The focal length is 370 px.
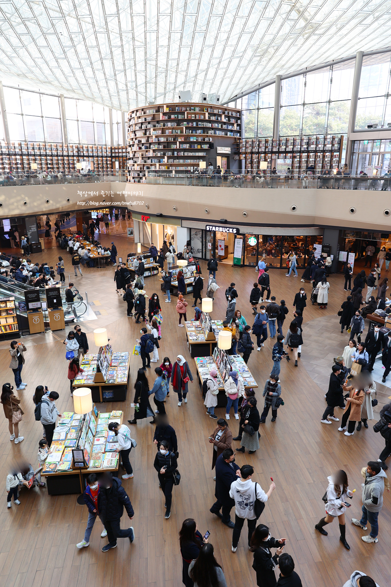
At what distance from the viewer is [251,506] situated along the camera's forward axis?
446 centimetres

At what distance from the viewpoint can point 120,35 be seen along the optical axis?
22.8 meters

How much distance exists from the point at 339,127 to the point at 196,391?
78.2 feet

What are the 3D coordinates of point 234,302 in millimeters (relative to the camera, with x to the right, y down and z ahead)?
(1119, 264, 10625)

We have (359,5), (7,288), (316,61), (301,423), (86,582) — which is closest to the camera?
(86,582)

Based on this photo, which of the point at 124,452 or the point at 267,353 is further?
the point at 267,353

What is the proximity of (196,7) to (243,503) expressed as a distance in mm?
23753

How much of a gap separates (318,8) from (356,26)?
3.06 m

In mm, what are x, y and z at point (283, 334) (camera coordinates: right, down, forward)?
(2698, 1253, 11484)

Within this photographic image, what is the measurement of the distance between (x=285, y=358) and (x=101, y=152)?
35387 mm

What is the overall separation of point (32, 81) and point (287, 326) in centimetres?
3173

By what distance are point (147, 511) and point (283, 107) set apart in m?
29.3

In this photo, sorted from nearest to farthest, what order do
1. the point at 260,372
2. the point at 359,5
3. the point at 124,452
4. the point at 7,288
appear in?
the point at 124,452
the point at 260,372
the point at 7,288
the point at 359,5

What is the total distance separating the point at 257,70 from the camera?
88.6 feet

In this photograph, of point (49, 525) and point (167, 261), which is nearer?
point (49, 525)

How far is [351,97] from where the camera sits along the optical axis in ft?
80.4

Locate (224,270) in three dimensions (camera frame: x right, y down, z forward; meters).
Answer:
(1.46, -1.16, 19.16)

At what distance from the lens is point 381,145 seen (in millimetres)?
23531

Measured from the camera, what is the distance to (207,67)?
26891 mm

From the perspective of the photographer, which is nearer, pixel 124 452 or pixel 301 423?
pixel 124 452

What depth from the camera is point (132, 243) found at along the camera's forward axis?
26.6 metres

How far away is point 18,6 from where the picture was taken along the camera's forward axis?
19672 mm

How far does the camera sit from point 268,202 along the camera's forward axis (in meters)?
18.3
